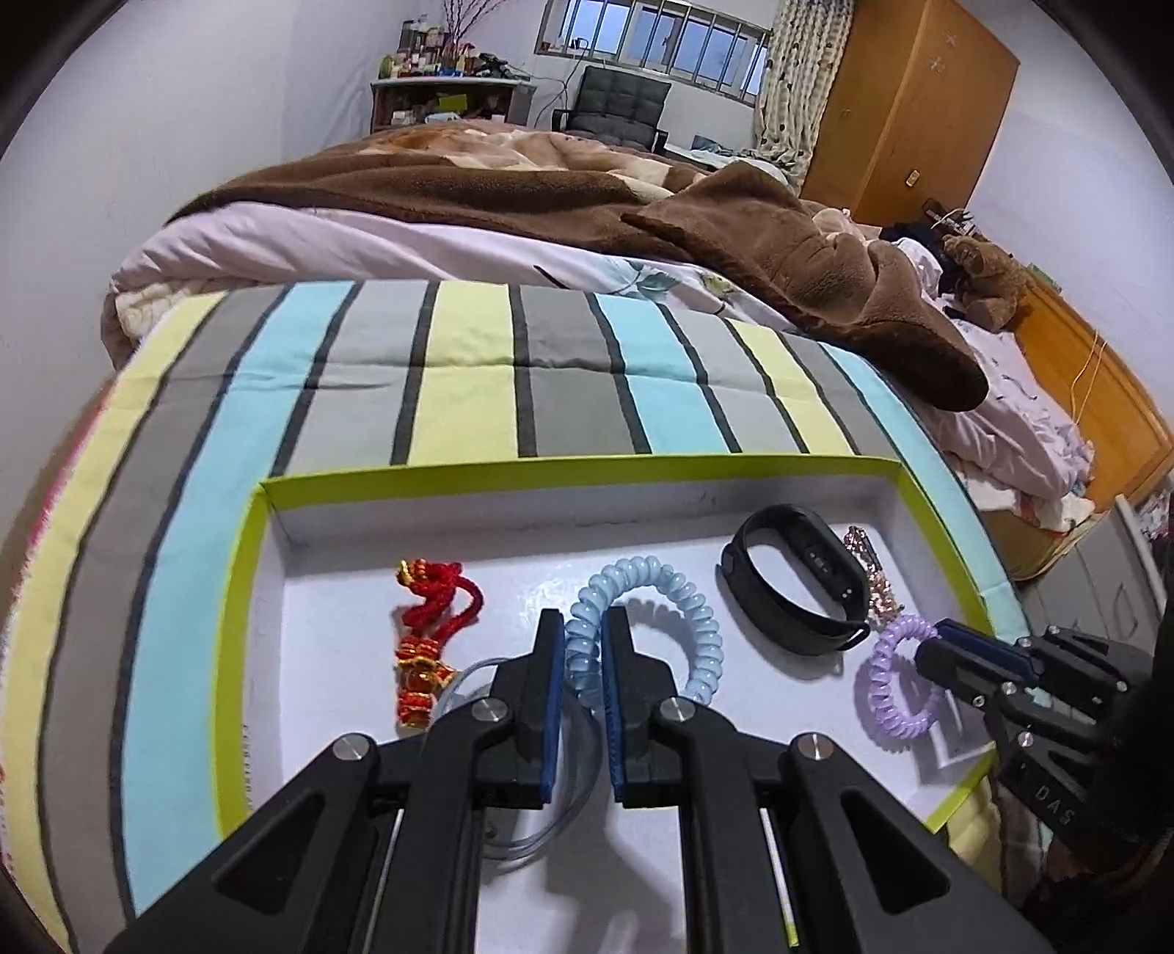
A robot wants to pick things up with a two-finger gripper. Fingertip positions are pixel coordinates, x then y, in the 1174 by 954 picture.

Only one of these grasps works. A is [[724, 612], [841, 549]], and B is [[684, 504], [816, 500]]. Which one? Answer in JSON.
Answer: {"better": "A", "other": "slips"}

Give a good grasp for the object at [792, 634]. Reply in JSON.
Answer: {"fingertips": [[693, 578], [875, 625]]}

